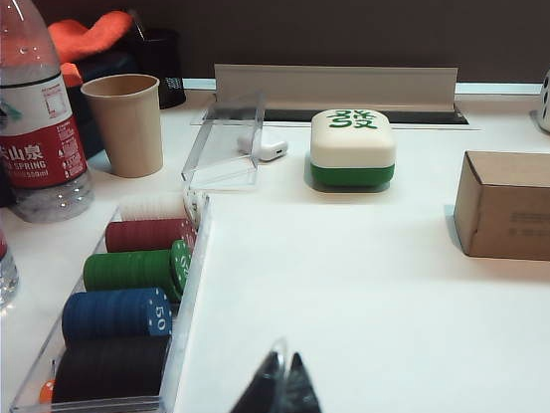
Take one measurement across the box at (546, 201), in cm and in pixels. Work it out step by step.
True span ≈ 8.8 cm
Endpoints: (544, 258), (548, 154)
Span in the image = √((548 − 544)² + (258 − 154)²) = 104 px
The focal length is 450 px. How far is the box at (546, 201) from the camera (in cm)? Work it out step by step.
Distance from the camera = focal length × true span ÷ span in the image = 450 × 8.8 ÷ 104 = 38.1 cm
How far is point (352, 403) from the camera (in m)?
0.256
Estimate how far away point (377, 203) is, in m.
0.445
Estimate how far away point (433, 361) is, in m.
0.281
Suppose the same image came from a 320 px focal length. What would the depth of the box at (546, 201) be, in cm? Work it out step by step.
Distance from the camera = focal length × true span ÷ span in the image = 320 × 8.8 ÷ 104 = 27.1 cm
